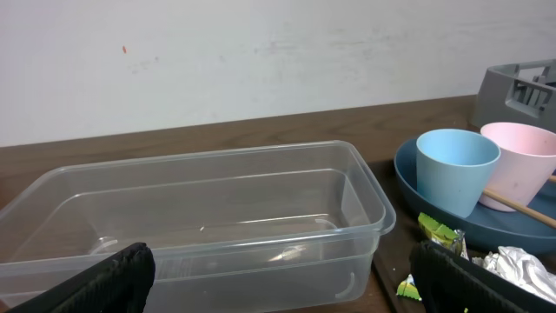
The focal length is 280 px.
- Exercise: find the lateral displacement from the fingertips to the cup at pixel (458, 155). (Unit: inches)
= right 8.1
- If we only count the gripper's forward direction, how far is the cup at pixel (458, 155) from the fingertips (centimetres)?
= 22.1
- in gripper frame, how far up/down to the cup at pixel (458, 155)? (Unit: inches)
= down 2.7
